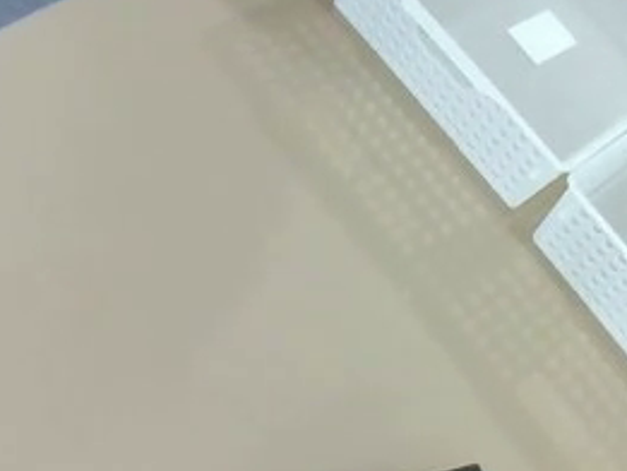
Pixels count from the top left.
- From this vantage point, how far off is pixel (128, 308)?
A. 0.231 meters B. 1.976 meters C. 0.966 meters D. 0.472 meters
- D.
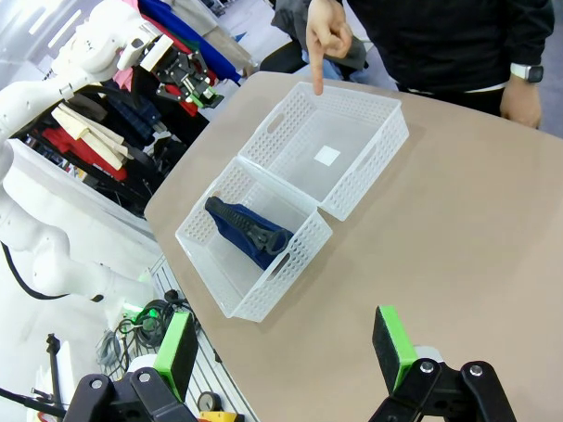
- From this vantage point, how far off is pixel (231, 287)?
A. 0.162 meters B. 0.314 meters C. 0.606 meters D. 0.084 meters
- C.
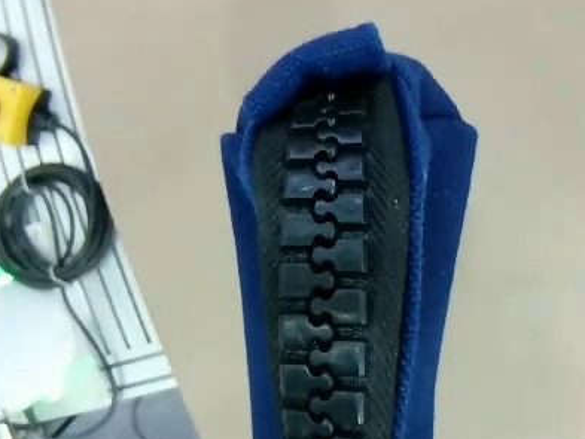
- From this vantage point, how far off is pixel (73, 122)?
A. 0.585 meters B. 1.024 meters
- A.
